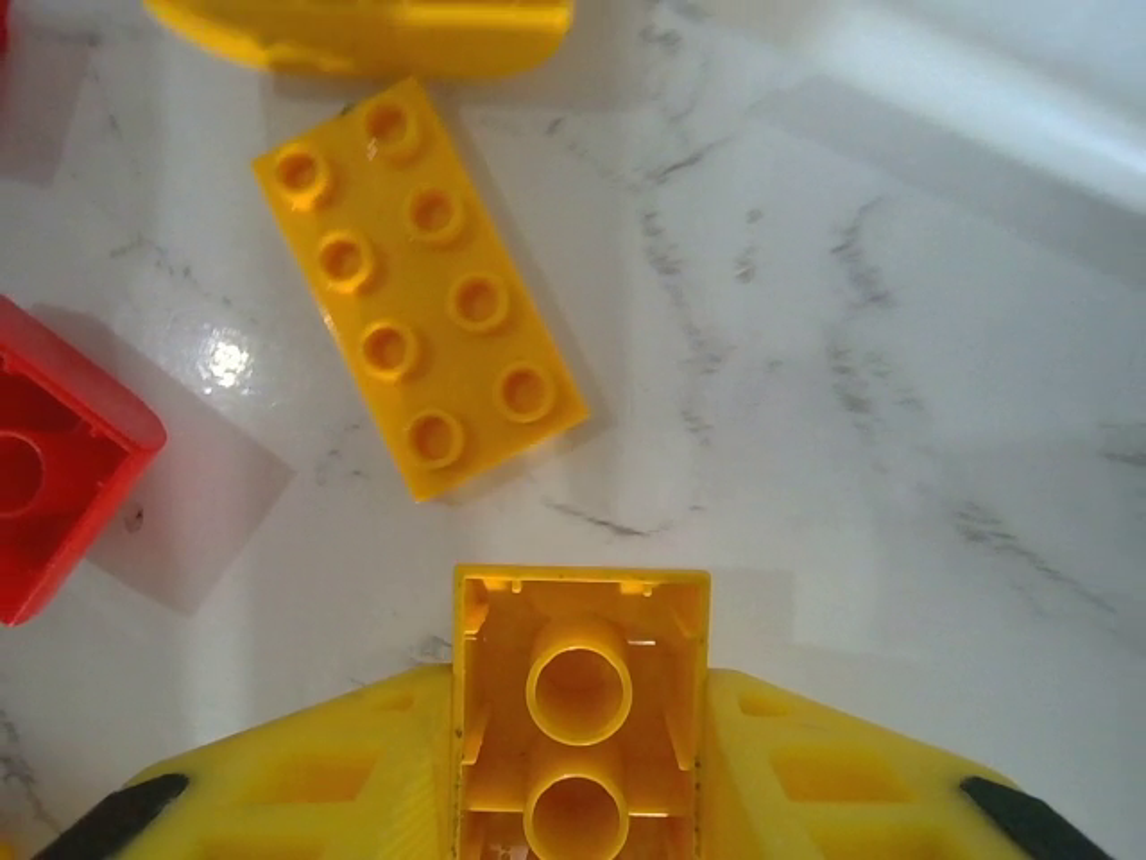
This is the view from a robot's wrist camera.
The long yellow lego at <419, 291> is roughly 0.03 metres across.
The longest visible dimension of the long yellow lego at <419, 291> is 0.06 metres.
